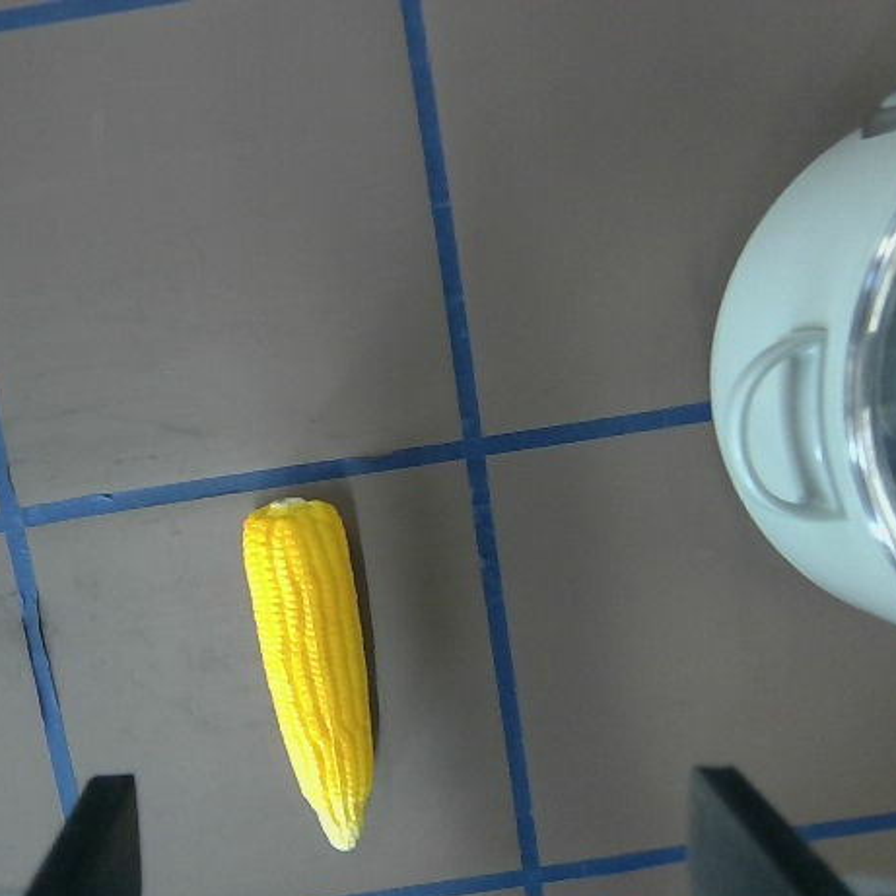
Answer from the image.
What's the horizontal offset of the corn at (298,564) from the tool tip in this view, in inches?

That's 1.2in to the left.

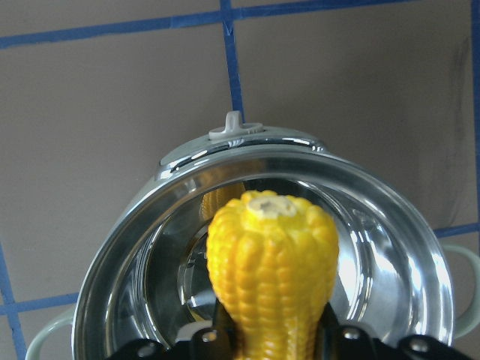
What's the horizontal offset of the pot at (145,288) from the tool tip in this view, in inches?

That's 3.5in to the left.

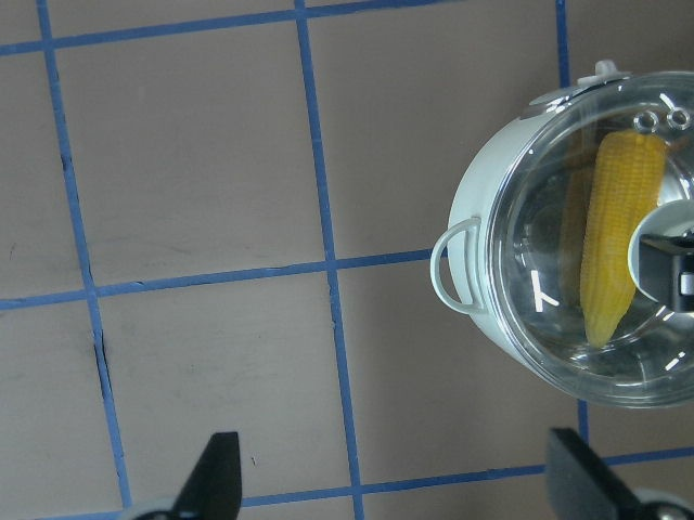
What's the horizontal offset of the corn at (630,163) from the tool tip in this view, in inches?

That's 8.2in to the right.

